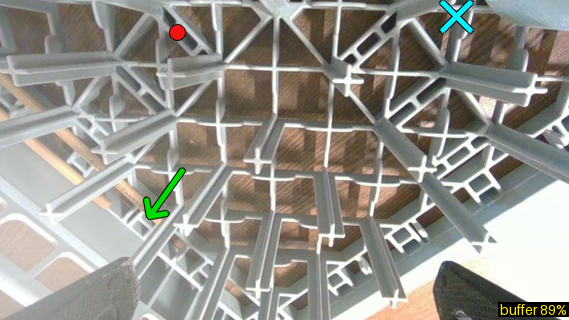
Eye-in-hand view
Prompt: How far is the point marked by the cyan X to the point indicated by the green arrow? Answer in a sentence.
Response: It's about 0.256 m.

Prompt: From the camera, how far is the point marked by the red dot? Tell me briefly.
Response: Roughly 0.202 m.

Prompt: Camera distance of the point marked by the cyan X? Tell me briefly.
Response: About 0.190 m.

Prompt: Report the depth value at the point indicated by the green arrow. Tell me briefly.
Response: Around 0.241 m.

